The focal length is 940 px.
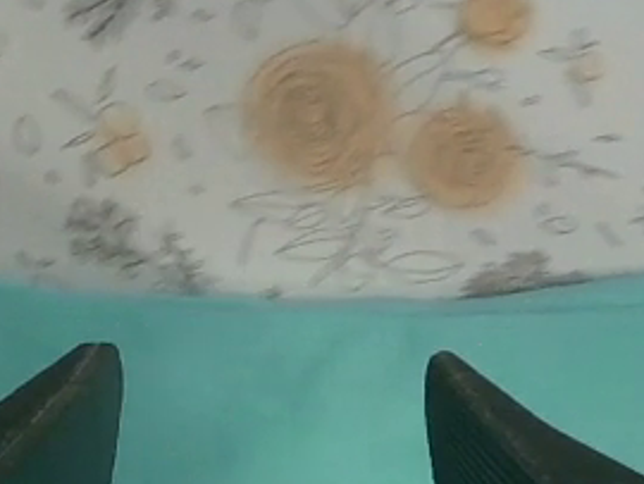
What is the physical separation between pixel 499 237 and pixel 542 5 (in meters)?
0.06

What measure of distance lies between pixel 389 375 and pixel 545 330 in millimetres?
46

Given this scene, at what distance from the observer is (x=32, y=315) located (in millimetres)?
232

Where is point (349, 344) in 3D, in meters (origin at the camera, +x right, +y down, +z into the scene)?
(0.007, 0.027, 0.250)

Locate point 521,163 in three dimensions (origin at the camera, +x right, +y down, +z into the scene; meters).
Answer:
(0.054, -0.021, 0.258)

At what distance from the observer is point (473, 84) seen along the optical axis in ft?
0.83

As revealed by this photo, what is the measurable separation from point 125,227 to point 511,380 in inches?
4.45

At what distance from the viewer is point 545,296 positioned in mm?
262

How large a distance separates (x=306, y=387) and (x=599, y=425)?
0.09 m

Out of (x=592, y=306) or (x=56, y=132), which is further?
(x=592, y=306)

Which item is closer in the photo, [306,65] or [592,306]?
[306,65]

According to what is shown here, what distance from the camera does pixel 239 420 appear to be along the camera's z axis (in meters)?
0.24

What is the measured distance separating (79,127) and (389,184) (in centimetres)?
8.2

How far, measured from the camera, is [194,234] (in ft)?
0.79

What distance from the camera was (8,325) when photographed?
0.758 ft

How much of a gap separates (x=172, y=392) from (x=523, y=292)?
0.10m

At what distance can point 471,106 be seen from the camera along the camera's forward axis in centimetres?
25.4

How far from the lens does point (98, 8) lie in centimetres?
23.2

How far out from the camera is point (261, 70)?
0.794 ft

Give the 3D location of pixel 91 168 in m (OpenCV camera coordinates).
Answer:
(-0.058, -0.019, 0.234)
